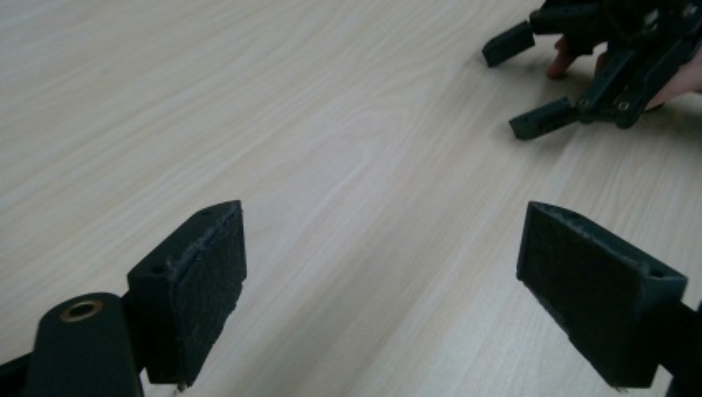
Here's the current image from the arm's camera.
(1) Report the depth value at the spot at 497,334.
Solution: Approximately 19.5 cm
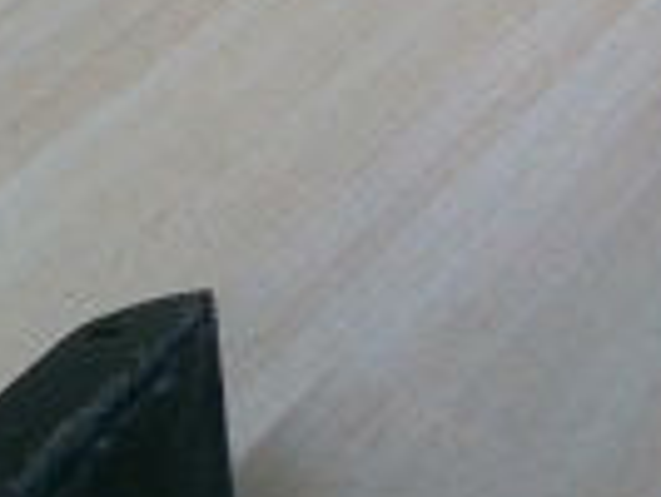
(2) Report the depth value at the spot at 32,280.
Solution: Approximately 12.2 cm
